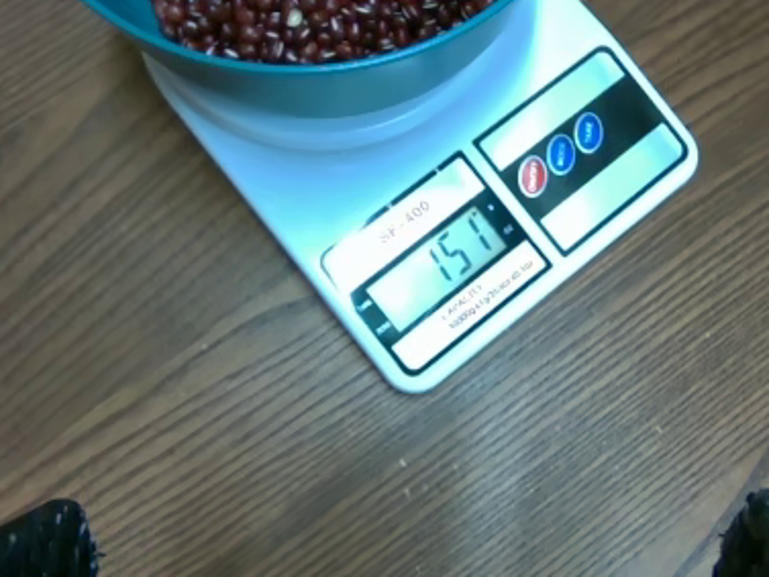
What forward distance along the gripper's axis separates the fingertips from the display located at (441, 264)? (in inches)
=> 6.1 in
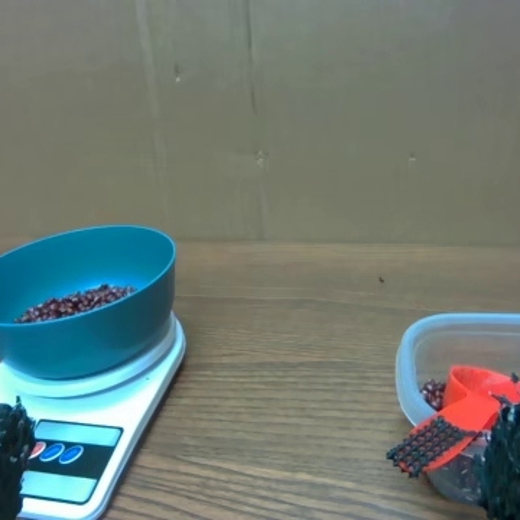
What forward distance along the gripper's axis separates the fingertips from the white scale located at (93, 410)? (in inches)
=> 7.5 in
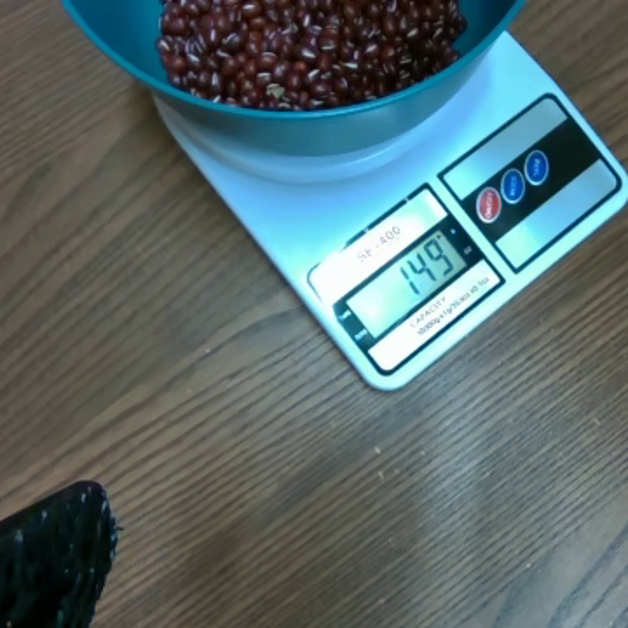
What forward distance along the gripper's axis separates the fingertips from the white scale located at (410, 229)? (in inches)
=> 6.6 in
